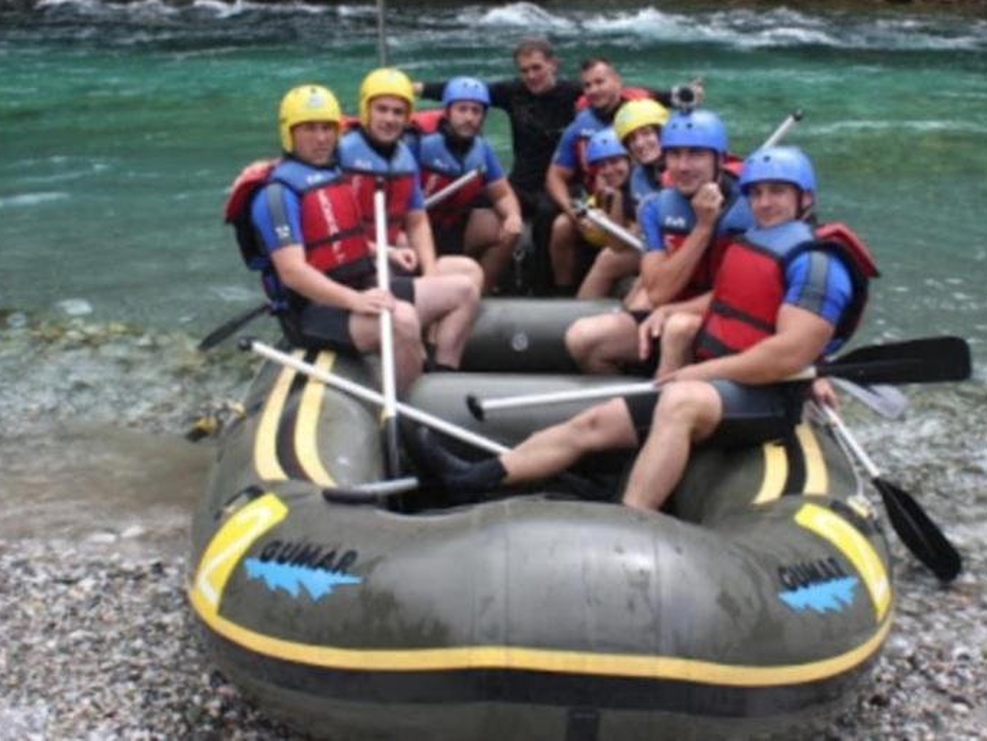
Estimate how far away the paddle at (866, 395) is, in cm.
478.1
